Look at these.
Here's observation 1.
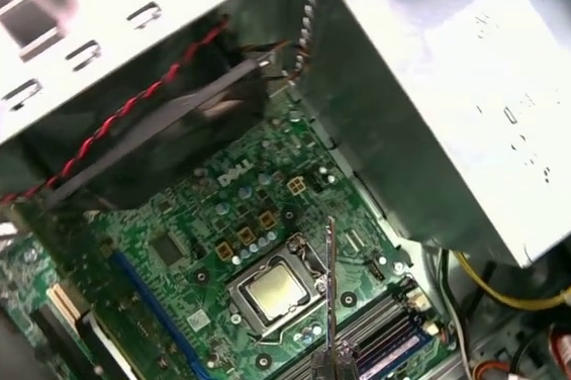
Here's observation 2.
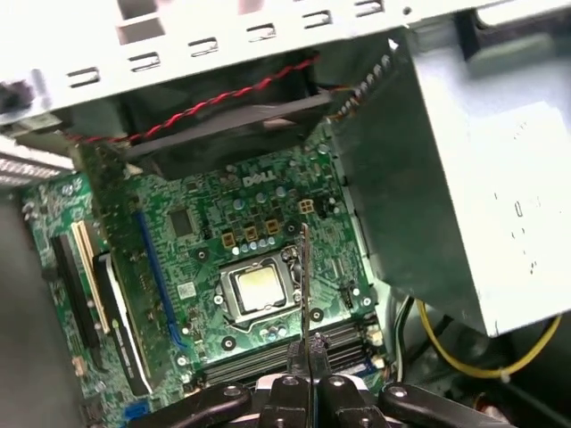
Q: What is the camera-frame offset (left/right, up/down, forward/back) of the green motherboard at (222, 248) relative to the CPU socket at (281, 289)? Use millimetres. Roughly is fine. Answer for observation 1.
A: 40 left, 28 up, 2 back
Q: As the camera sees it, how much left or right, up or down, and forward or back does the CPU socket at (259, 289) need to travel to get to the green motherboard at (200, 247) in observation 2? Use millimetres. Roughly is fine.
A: 47 left, 33 up, 2 forward
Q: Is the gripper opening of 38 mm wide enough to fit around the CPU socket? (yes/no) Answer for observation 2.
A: no
